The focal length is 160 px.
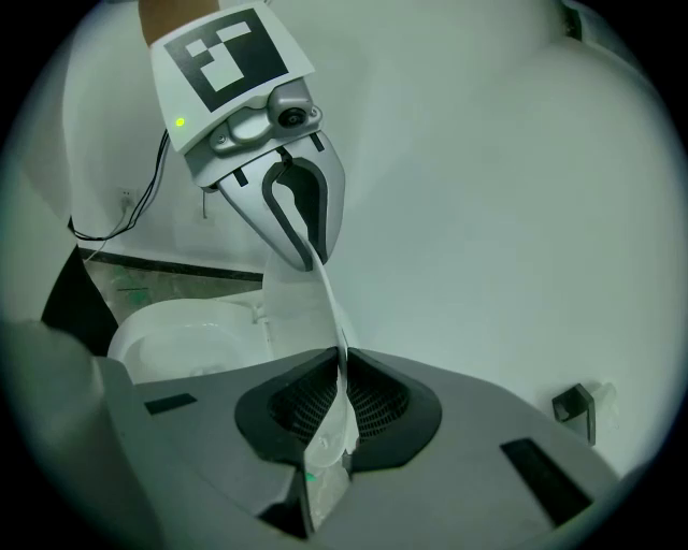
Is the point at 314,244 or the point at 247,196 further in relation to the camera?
the point at 314,244

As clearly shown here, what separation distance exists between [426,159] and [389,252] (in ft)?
1.426

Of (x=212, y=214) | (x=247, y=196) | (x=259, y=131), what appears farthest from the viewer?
(x=212, y=214)

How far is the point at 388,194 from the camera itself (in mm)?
677

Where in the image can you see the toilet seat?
(177, 334)

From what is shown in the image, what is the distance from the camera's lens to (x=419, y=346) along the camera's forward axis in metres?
0.513

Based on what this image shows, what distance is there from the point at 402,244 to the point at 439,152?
429mm

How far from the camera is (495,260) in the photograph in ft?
1.265

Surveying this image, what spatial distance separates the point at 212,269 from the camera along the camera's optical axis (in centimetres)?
73.2

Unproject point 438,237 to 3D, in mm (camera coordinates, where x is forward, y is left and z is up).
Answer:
(519, -332, 118)

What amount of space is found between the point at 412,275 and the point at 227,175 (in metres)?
0.594

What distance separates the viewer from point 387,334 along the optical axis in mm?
607

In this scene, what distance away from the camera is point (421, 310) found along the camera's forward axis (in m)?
0.530

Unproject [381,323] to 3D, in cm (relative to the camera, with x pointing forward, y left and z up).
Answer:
(63.3, -15.1, -21.4)

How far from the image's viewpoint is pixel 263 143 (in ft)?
0.284

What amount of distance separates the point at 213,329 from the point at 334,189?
1.504ft

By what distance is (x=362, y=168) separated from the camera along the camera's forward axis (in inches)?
23.72

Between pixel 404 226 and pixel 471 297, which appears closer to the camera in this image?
pixel 471 297
